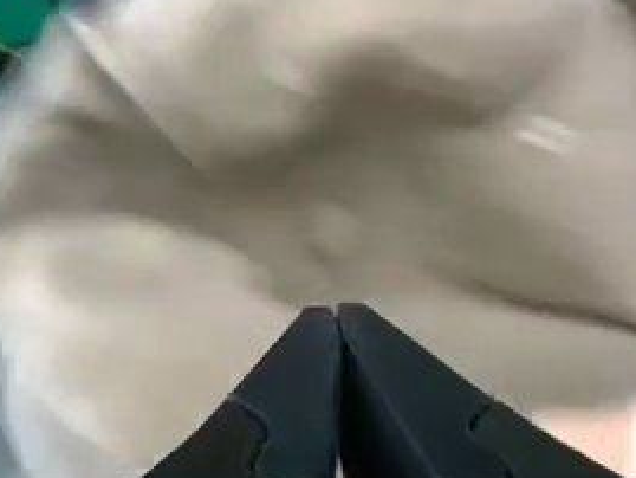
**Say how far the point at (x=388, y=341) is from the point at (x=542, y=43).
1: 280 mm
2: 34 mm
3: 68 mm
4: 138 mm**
4

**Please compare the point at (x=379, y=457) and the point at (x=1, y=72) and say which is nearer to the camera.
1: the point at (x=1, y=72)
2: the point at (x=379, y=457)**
2

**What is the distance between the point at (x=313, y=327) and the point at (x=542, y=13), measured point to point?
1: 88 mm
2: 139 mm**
2

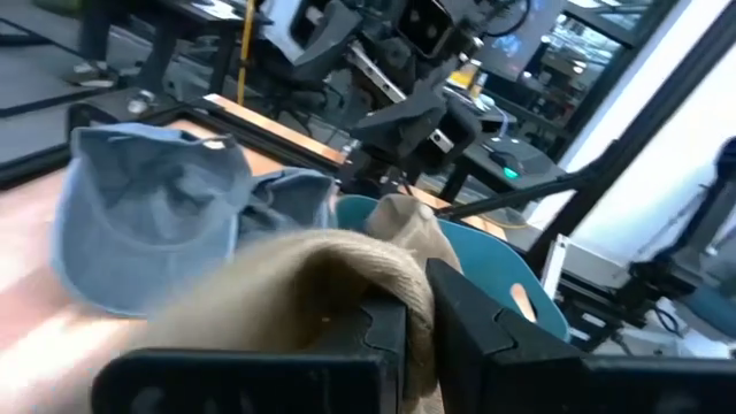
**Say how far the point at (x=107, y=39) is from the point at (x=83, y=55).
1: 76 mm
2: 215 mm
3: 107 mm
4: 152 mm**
2

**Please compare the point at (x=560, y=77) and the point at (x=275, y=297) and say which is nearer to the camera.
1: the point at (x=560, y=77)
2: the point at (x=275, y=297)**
2

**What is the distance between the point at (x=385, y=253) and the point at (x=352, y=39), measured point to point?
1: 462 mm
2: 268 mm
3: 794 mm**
2

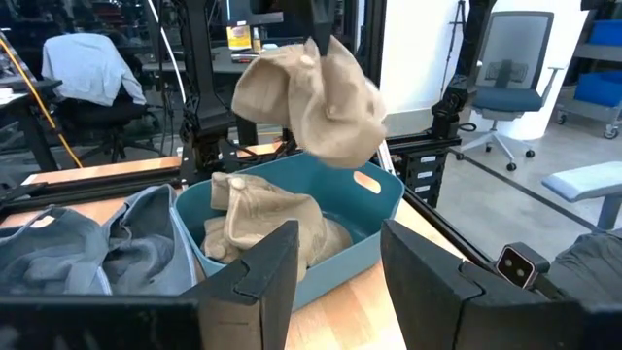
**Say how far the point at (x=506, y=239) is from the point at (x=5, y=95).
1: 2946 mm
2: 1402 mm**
1

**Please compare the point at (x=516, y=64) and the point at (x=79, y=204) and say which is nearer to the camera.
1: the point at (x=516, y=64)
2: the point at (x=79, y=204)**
2

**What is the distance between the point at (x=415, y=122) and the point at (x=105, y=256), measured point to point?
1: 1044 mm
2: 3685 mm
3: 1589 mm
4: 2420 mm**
2

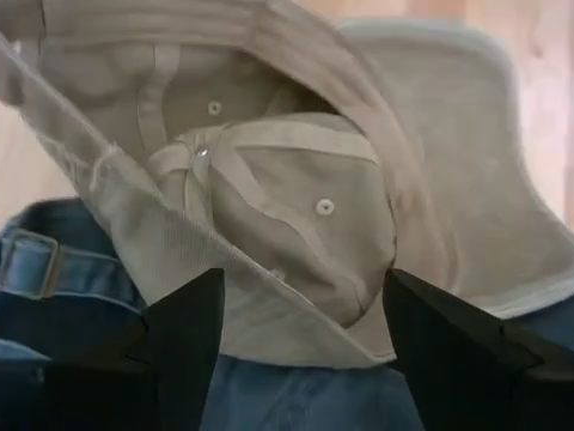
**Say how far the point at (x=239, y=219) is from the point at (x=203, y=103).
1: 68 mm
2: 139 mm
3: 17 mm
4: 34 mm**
1

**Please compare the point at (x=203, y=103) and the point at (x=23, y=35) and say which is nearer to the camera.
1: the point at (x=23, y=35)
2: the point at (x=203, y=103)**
1

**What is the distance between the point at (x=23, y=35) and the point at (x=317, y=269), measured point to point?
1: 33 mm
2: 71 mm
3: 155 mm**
3

